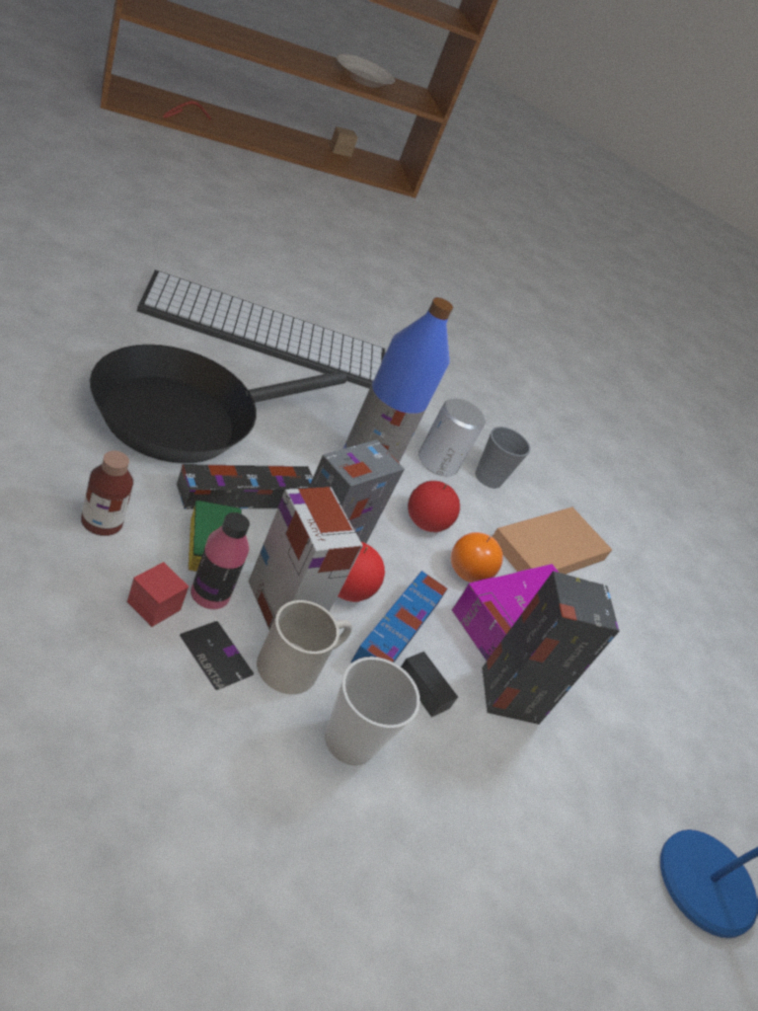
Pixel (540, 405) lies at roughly 1.7 m from the camera.
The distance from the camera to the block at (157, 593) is 1.0 m.
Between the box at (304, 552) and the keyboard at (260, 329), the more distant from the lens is the keyboard.
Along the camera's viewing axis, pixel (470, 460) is 1.5 m out.
